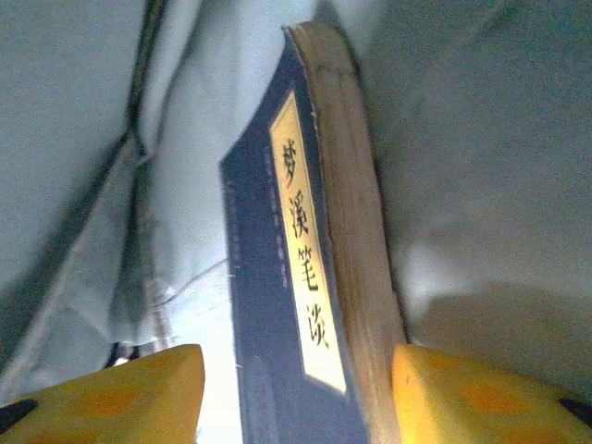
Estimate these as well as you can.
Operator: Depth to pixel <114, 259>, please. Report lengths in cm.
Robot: 26.8 cm
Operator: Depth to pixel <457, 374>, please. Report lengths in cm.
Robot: 7.4 cm
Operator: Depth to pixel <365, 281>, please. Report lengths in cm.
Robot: 9.8 cm
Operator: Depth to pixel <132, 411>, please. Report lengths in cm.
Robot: 6.2 cm
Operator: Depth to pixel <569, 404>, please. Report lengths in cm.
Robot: 6.2 cm
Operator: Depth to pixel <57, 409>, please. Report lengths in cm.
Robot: 6.1 cm
